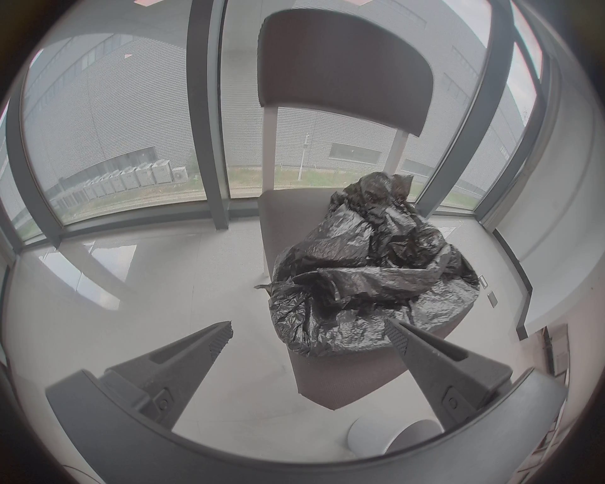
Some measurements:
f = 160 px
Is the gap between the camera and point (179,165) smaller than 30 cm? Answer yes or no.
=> No.
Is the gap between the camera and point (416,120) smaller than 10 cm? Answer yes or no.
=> No.
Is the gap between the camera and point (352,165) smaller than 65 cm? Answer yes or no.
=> No.
